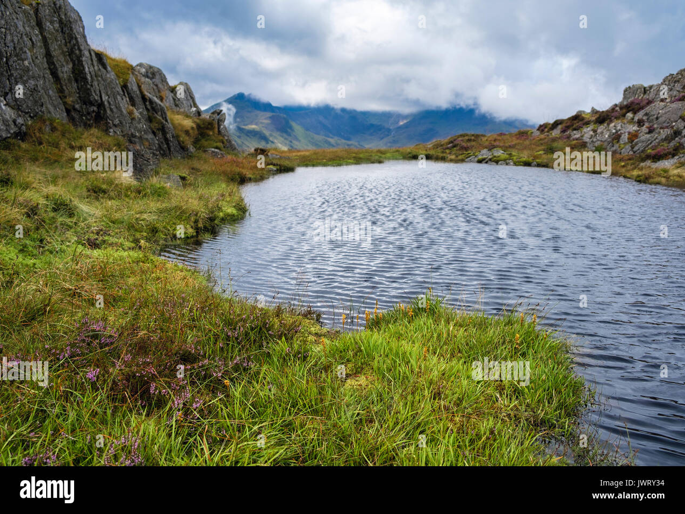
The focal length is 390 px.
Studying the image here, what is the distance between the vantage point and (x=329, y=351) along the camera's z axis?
593cm

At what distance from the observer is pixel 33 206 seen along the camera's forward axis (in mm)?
11522

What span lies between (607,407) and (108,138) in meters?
26.3

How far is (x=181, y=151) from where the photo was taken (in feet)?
121

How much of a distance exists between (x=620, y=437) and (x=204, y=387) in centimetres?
524

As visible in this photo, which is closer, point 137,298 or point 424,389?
point 424,389

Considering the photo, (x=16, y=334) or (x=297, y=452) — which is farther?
(x=16, y=334)

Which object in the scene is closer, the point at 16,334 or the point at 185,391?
the point at 185,391

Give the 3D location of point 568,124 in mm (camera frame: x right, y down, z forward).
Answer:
(44278, -25951, 76415)

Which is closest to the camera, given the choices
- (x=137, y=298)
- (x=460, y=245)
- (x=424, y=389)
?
(x=424, y=389)

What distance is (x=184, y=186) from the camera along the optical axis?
2430cm

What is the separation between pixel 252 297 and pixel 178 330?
3969 mm

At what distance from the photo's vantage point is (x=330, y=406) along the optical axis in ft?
14.8

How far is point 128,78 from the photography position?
100 ft

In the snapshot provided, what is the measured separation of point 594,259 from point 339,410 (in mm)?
12308

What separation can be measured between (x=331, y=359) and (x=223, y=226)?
15033 millimetres

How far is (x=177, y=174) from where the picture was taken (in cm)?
2429

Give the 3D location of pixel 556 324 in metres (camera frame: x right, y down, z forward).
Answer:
(4.55, 1.43, 8.30)

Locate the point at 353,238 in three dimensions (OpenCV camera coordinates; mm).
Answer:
(454, -771, 16641)

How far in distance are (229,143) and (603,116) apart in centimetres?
5951

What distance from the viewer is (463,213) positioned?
73.9ft

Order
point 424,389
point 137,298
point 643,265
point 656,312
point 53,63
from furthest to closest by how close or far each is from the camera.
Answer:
point 53,63
point 643,265
point 656,312
point 137,298
point 424,389
